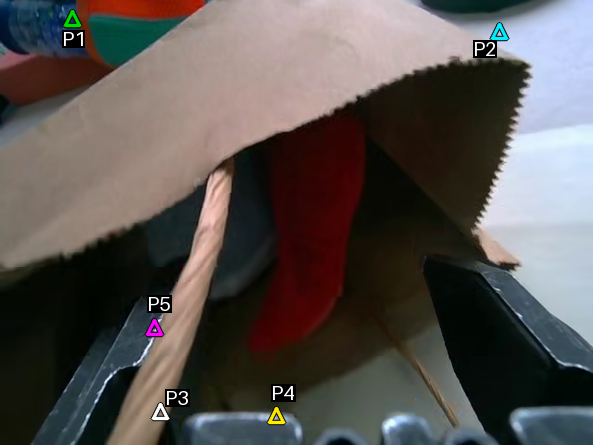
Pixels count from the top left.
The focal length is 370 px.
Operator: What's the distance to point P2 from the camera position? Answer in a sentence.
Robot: The depth is 21.9 centimetres.
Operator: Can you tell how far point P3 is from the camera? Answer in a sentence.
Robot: Point P3 sits about 5.1 centimetres away.
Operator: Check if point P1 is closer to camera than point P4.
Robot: nope
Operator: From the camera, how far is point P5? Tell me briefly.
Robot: Roughly 6.3 centimetres from the viewpoint.
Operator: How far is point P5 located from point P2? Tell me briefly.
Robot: Around 25.6 centimetres, point to point.
